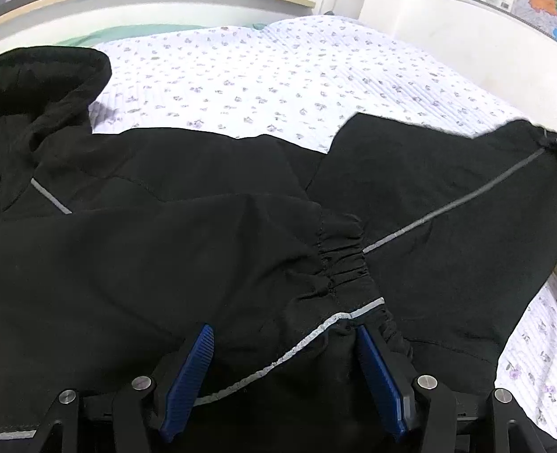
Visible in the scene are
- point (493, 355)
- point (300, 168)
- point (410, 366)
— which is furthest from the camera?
point (300, 168)

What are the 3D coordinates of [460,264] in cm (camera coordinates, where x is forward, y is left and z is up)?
(13.3, -10.5, -2.0)

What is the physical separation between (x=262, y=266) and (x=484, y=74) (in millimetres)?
896

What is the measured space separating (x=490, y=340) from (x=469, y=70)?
0.87 m

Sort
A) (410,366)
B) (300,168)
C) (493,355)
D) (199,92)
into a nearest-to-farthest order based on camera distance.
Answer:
(410,366), (493,355), (300,168), (199,92)

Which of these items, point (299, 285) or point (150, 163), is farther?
point (150, 163)

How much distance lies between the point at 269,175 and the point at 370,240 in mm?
76

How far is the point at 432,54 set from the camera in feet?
2.22

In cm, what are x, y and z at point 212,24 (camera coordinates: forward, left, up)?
(66.4, 20.6, 63.2)

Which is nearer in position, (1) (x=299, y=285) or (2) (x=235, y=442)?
(2) (x=235, y=442)

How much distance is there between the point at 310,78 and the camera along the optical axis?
18.22 inches

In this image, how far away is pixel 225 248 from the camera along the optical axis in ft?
0.42

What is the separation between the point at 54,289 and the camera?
9.5 centimetres

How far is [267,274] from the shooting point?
12.4cm

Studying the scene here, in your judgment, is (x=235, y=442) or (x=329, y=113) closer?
(x=235, y=442)

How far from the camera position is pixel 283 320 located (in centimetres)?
11.2

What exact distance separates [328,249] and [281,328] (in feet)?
0.15

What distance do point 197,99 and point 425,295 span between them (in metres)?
0.33

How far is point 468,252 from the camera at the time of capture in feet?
0.45

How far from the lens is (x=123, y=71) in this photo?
39.6 cm

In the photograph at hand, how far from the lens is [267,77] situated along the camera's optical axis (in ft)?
1.43

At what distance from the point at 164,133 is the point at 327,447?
0.685 ft

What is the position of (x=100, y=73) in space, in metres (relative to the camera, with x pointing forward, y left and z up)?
(0.210, 0.186, 0.166)
